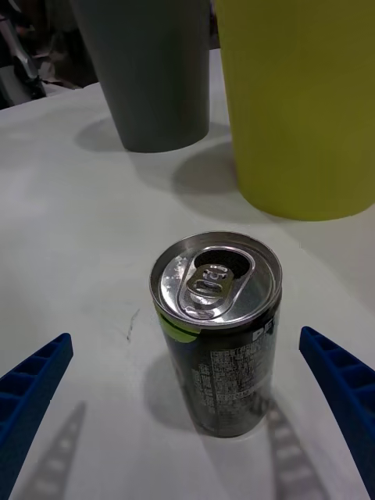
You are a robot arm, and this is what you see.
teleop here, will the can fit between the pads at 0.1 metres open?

Yes

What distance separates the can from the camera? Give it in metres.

From the lens, the can is about 0.107 metres away.

